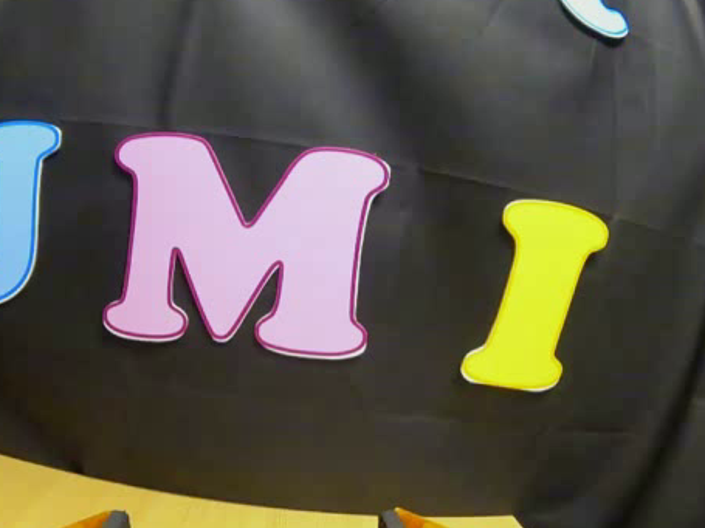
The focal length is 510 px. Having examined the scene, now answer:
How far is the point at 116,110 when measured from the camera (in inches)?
22.11

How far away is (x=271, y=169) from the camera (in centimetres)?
60.9

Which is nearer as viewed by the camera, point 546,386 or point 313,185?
point 313,185

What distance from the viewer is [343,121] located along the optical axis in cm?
62.7

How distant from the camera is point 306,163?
0.616 m

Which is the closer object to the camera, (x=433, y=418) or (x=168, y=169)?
(x=168, y=169)

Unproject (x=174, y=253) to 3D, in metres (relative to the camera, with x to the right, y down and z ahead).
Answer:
(-0.219, -0.017, 0.584)

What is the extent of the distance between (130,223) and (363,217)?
29.7 centimetres

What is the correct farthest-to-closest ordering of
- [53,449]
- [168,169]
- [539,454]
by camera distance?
[539,454] > [53,449] > [168,169]

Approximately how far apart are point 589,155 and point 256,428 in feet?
2.231

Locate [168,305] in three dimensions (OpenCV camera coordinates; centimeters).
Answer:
(-23.1, 5.9, 58.9)

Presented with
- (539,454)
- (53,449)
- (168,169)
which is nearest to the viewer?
(168,169)

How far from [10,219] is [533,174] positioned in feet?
2.378

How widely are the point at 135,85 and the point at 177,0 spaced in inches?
6.40

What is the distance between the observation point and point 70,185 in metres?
0.552

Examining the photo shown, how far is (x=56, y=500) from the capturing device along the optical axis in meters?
0.554

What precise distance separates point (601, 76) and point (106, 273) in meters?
0.840

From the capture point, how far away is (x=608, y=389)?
715 mm

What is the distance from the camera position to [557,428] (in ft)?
2.338

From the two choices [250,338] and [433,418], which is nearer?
[250,338]

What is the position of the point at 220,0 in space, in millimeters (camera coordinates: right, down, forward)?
(-160, -422, 581)

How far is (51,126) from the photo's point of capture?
54.4 cm

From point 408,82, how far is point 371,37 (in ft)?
0.297
